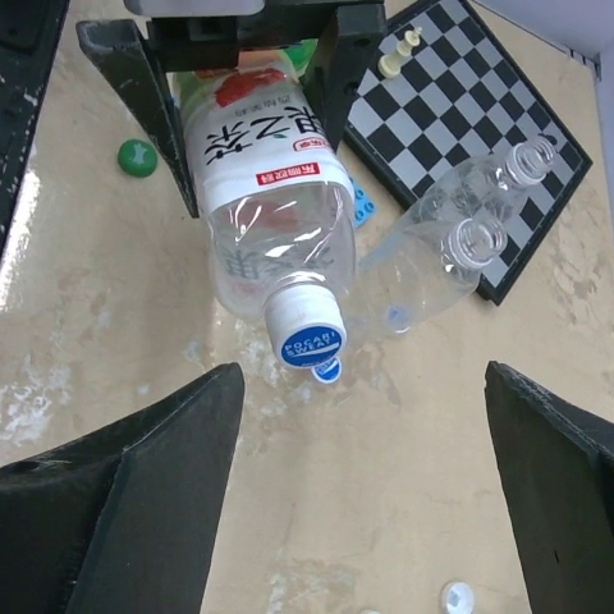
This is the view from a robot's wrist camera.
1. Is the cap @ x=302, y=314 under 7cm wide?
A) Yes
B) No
A
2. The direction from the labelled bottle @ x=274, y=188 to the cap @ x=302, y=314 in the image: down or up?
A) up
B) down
B
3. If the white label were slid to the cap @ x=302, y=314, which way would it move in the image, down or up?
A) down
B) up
A
